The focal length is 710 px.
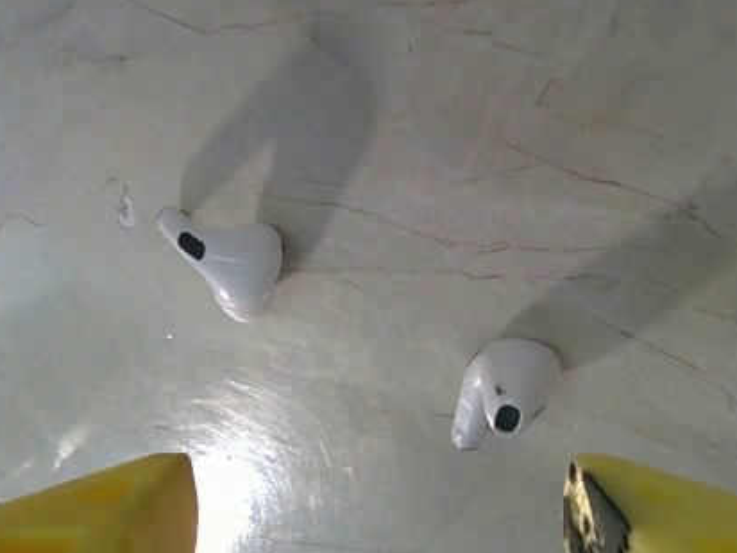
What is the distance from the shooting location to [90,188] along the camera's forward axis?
165 millimetres

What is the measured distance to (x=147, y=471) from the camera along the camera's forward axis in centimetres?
8.5

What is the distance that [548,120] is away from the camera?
101mm

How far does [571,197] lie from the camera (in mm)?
106

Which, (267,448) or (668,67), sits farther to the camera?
(267,448)

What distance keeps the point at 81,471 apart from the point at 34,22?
16.1 cm

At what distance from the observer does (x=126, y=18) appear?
13.2 centimetres

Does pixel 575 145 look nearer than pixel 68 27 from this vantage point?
Yes

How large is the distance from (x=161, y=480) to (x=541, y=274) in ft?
0.22

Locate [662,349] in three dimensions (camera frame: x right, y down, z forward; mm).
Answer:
(46, 11, 111)

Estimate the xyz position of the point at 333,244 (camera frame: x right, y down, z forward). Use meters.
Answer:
(-0.007, -0.006, 0.135)

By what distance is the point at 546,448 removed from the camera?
134mm

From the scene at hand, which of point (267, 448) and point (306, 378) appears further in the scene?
point (267, 448)

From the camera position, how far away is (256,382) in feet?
0.56

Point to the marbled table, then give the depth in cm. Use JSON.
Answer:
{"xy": [610, 9], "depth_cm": 8.9}

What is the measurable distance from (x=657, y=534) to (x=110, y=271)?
145mm

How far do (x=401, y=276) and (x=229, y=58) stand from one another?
5.0 cm

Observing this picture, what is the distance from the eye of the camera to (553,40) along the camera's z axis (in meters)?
0.10
